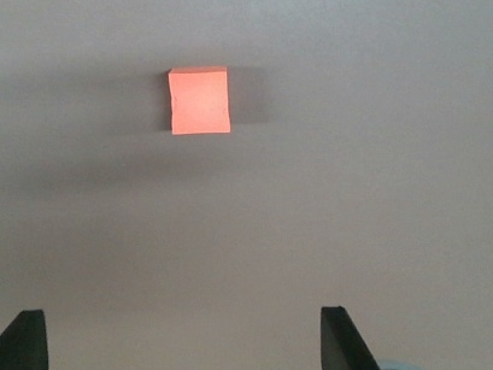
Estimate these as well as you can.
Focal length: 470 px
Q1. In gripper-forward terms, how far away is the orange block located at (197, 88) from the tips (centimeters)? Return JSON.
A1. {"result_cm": 31.6}

